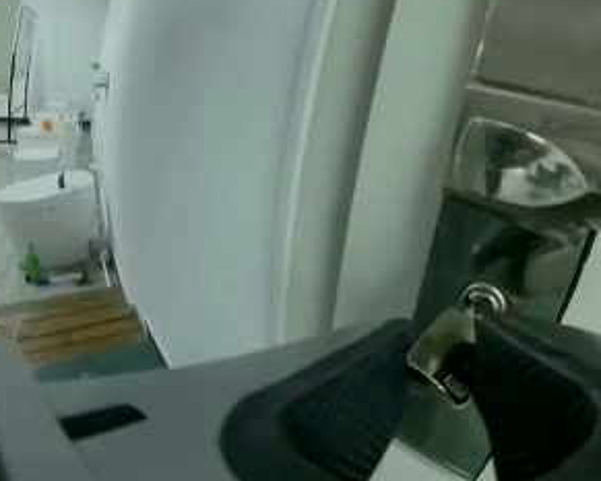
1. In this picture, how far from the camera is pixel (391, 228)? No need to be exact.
Around 6 in.
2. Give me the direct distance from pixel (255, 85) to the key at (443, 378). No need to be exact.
Around 13 in.
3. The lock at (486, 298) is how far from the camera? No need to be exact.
Around 5 in.
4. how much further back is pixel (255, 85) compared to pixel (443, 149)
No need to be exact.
Around 8 in.
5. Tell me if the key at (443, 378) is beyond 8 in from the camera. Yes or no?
No.
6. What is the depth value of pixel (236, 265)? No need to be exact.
Around 17 in.
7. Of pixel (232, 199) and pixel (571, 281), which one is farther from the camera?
Pixel (232, 199).
